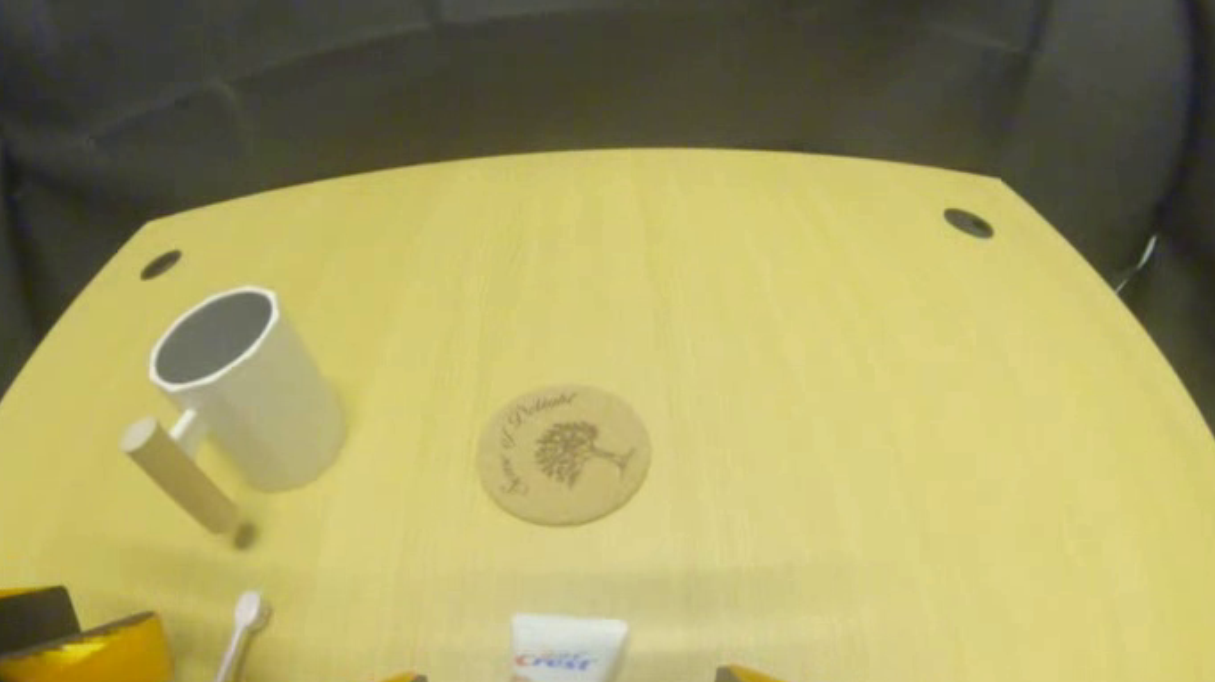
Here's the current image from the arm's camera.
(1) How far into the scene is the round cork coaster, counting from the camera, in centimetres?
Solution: 30.3 cm
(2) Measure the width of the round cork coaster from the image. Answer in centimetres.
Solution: 9.0 cm
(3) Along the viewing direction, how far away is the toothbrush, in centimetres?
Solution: 23.1 cm
